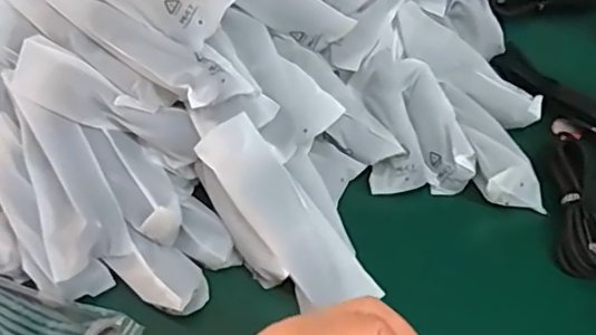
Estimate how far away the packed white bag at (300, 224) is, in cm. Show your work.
Edge pixels: (212, 129), (343, 301)
Actual size ≈ 14.8 cm
Apparent size = √((343 − 212)² + (301 − 129)²) = 216 px
Focal length ≈ 630 px
Distance from the camera = focal length × actual size ÷ apparent size = 630 × 14.8 ÷ 216 = 43.2 cm
